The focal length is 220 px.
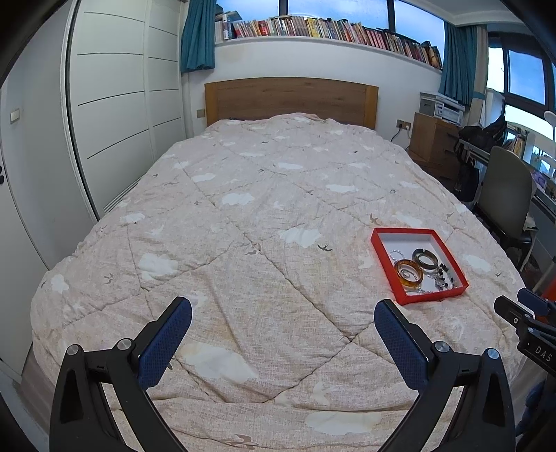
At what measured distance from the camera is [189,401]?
190mm

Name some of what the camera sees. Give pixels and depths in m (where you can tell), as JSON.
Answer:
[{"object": "red tray", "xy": [383, 258], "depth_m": 0.429}, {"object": "amber bangle", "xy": [408, 285]}, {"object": "dark brown bangle", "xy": [418, 256]}]

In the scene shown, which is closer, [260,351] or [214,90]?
[260,351]

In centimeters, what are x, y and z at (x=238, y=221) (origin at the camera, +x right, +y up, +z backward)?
(-10.3, 1.3, -56.3)

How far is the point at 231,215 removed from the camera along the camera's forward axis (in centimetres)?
58.9

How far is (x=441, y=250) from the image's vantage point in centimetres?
44.6

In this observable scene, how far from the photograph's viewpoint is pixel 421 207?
651mm

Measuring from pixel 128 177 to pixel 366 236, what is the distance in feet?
4.445

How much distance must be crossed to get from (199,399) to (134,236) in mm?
457

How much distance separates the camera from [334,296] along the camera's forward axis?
376 millimetres

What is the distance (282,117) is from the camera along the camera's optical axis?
1.487m

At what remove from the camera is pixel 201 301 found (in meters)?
0.369

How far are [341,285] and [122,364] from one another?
0.396m

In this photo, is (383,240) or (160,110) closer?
(383,240)

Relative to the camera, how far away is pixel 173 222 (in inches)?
21.82

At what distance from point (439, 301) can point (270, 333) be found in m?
0.347

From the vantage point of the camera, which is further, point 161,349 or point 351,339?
point 351,339

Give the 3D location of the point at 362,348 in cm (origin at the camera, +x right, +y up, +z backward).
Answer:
(13.6, -19.6, -28.8)
